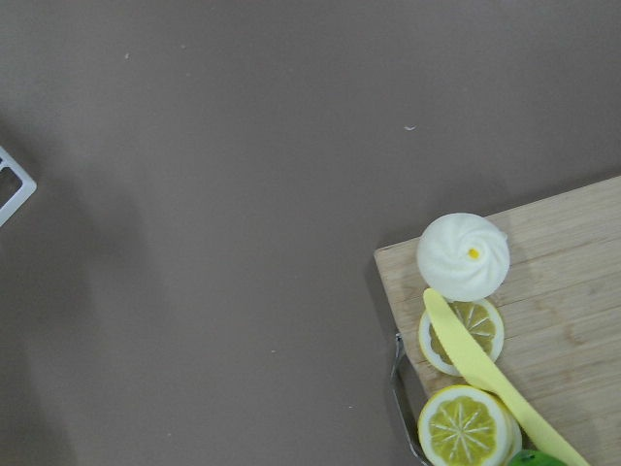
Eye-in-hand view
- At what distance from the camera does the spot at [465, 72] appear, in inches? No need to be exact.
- Measured from the camera, the spot at [465, 72] is 14in away.
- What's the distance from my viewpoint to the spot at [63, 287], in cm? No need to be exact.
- The z-distance from the camera to the spot at [63, 287] is 36cm.
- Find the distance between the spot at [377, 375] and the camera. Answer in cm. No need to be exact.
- The spot at [377, 375] is at a depth of 34cm.
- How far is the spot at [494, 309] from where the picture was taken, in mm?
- Looking through the camera, the spot at [494, 309] is about 316mm away.
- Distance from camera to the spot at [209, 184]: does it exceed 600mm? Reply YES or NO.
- NO
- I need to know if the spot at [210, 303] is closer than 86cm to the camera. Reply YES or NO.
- YES
